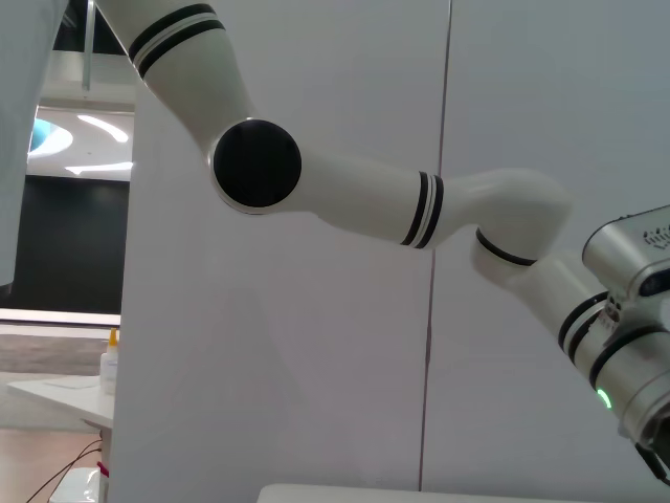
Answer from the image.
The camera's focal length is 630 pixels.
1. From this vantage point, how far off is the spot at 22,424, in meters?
2.446m or so.
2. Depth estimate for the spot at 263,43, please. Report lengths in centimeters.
81.6cm, roughly.
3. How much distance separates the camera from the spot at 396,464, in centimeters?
I'd say 79.9cm.
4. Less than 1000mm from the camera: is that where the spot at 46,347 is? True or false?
false
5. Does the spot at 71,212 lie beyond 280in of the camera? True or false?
false
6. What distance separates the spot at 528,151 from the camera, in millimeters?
Looks like 821mm.
